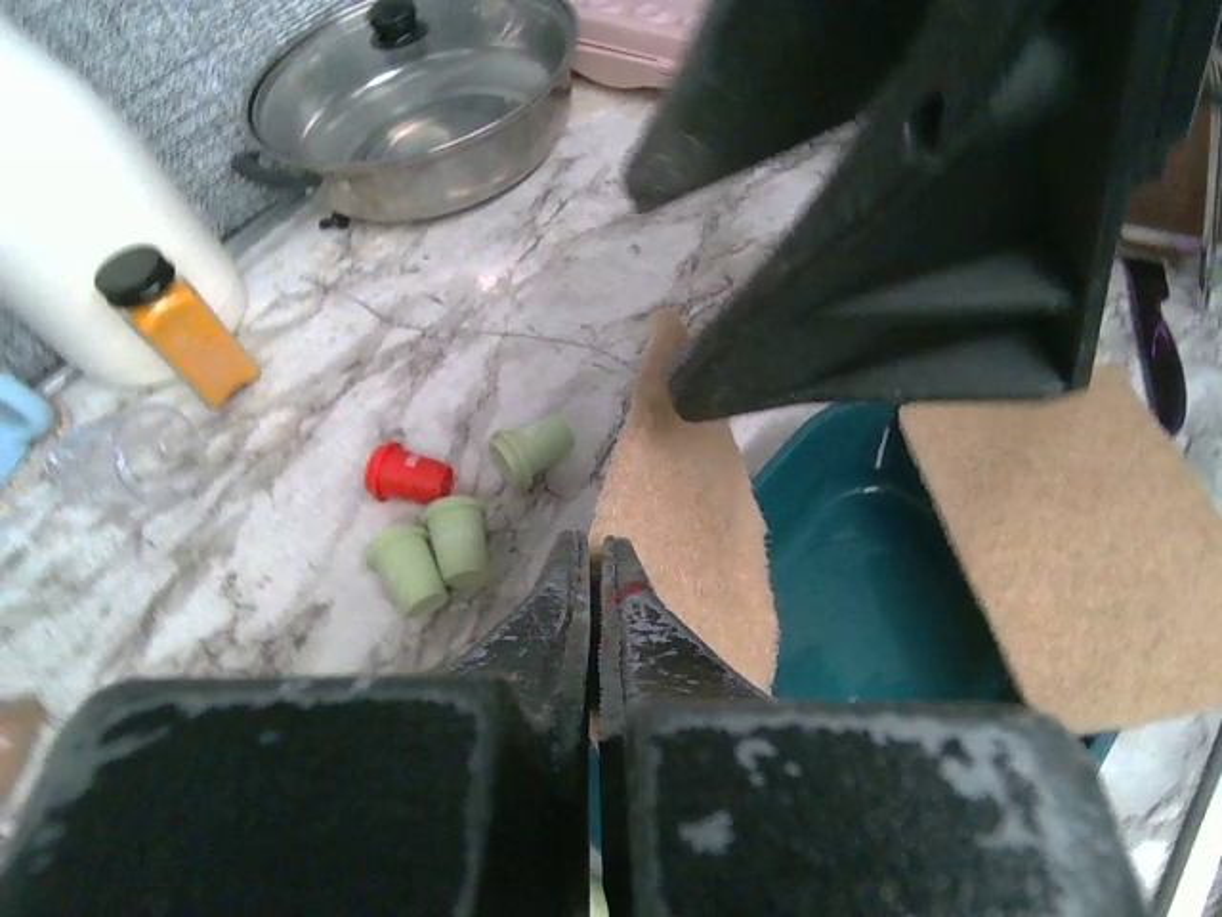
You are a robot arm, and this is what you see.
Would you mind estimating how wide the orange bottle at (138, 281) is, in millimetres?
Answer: Maybe 41 millimetres.
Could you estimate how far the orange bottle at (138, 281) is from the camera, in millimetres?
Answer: Roughly 436 millimetres from the viewpoint.
